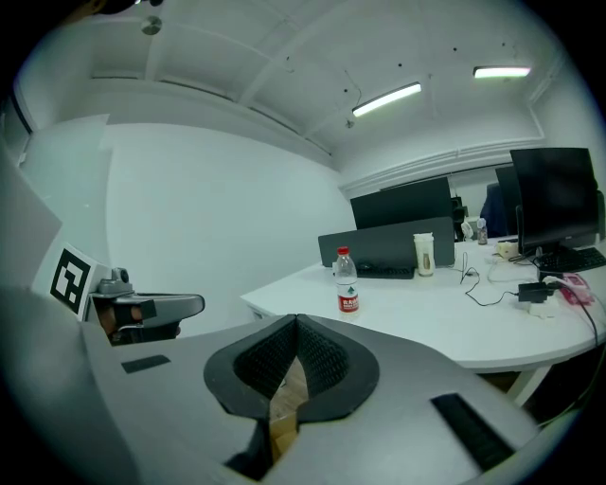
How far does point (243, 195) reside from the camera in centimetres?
153.6

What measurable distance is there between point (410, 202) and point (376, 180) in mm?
2735

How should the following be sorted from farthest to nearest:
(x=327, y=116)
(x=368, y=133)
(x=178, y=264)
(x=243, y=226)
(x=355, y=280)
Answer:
(x=368, y=133) > (x=327, y=116) > (x=243, y=226) > (x=178, y=264) > (x=355, y=280)

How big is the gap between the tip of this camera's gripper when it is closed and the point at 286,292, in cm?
69.1

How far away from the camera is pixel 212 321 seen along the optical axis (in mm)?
1142

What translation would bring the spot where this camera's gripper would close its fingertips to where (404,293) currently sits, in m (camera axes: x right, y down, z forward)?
(0.413, 0.137, 0.364)

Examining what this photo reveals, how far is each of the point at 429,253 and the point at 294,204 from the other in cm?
186.4

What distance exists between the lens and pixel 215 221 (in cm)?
128.4

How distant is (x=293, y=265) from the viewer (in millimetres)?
1945

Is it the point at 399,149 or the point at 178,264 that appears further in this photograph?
the point at 399,149

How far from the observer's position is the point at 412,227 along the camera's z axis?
62.1 centimetres

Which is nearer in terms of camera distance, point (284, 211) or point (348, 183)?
point (284, 211)

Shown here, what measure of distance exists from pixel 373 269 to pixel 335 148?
12.945 feet

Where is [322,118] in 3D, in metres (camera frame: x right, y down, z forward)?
(0.443, -2.548, 2.341)

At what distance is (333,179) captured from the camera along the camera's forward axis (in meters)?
3.182

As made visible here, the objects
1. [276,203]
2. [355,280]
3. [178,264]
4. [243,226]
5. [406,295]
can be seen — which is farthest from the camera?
[276,203]

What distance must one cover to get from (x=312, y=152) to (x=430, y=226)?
3.158 m

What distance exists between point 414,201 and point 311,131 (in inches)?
115.41

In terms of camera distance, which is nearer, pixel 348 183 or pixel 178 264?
pixel 178 264

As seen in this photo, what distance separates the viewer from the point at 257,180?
1.686 metres

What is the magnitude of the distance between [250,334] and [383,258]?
838 millimetres

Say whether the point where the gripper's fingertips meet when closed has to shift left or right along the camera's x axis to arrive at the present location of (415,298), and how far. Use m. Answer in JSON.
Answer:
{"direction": "right", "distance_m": 0.413}

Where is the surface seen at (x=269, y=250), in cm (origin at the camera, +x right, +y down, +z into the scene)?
(-37.8, 7.4, 171.0)

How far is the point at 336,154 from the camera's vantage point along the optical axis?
3.494 metres

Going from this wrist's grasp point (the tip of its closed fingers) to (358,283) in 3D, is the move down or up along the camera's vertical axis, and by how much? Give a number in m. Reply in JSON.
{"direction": "down", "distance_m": 0.144}

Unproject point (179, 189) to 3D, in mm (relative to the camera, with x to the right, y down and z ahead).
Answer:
(-1118, -505, 1044)

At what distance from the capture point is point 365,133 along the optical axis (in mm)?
2852
